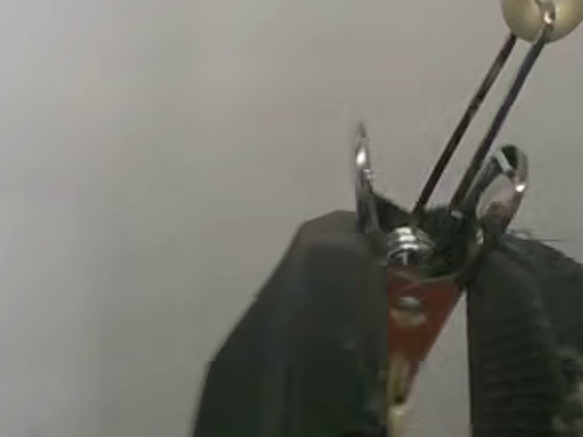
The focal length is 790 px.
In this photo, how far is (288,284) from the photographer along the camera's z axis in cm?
7.9

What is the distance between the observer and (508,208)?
0.099 metres

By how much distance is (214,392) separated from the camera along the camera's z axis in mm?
72

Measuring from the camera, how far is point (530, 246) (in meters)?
0.088

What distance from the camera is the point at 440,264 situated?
10.0cm

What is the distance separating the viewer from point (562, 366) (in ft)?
0.225

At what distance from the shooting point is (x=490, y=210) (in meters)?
0.099

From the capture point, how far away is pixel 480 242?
3.76 inches
